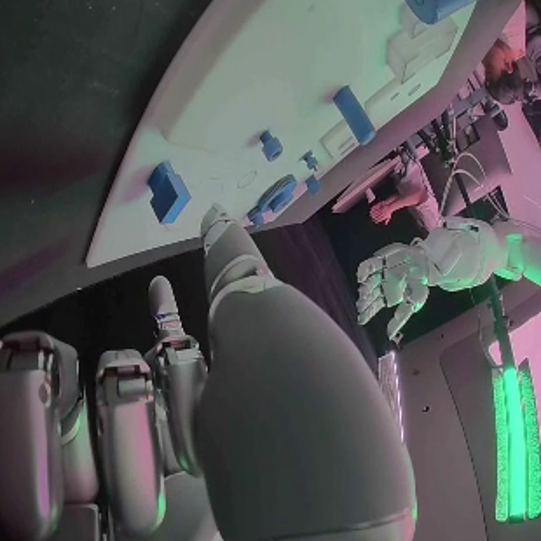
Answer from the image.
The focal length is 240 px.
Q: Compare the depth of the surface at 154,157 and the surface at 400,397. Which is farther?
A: surface at 400,397
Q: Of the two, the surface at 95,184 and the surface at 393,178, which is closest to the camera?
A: surface at 95,184
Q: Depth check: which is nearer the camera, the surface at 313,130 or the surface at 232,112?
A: surface at 232,112
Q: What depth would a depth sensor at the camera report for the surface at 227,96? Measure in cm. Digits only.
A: 10.8
